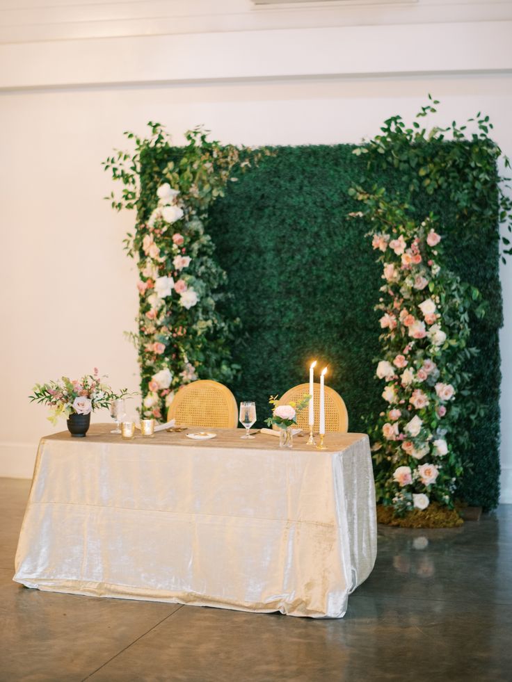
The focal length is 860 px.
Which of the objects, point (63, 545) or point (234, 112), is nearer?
point (63, 545)

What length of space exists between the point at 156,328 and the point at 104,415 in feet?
4.18

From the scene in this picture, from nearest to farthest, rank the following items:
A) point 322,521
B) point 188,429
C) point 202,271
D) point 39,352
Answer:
point 322,521 < point 188,429 < point 202,271 < point 39,352

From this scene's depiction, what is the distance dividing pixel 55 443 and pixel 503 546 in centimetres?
260

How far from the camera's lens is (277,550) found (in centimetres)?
362

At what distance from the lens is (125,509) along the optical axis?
384 centimetres

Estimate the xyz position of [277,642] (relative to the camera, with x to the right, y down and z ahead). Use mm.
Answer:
(81, 1154, 3301)

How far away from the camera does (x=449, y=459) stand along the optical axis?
552 centimetres

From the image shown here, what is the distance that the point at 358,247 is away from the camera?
19.9 feet

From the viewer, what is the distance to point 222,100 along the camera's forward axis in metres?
6.57

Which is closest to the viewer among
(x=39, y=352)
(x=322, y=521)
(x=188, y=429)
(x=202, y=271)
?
(x=322, y=521)

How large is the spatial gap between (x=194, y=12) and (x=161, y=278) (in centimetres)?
220

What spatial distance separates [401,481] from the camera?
542 centimetres

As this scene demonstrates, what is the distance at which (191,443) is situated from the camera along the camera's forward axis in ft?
12.6

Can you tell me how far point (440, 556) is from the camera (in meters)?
4.66

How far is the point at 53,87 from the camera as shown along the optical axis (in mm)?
6895

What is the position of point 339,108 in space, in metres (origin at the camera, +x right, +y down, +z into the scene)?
(0.62, -1.72, 6.38)

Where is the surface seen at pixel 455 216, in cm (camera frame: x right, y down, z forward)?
(137, -86, 593)

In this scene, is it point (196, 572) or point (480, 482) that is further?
point (480, 482)

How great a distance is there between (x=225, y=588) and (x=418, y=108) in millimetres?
4016

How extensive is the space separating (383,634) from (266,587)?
1.76 feet

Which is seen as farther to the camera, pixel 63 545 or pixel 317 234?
pixel 317 234

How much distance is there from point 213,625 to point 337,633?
1.65 ft
